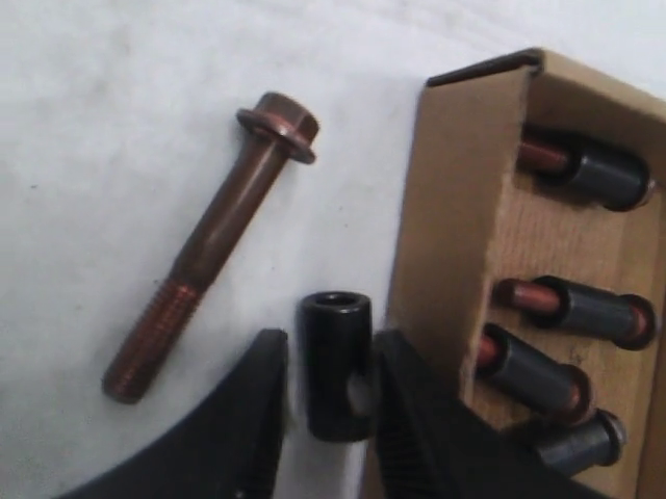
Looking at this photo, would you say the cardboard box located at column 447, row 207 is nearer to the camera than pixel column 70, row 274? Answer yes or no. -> No.
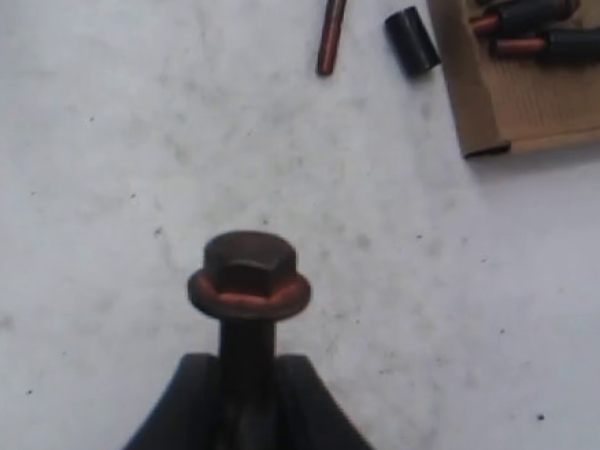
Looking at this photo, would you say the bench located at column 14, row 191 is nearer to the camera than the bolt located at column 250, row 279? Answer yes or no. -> No.
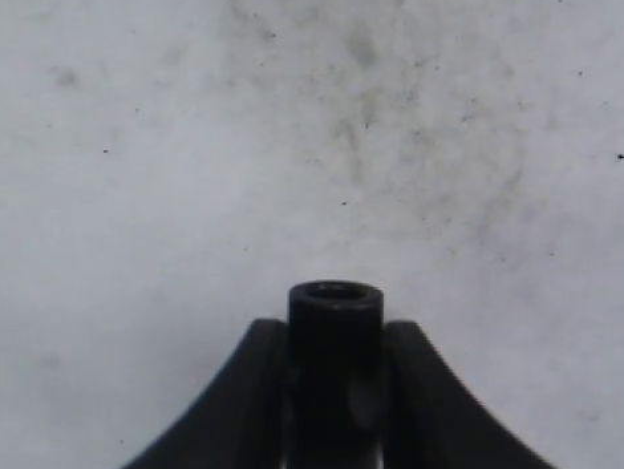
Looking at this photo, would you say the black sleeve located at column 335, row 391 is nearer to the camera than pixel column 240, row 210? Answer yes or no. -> Yes.
